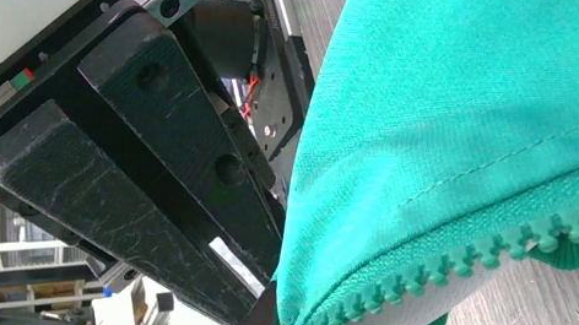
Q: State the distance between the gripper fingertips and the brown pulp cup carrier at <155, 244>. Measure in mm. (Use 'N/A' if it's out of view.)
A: N/A
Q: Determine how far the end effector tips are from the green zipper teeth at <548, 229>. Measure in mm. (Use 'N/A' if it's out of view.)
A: 79 millimeters
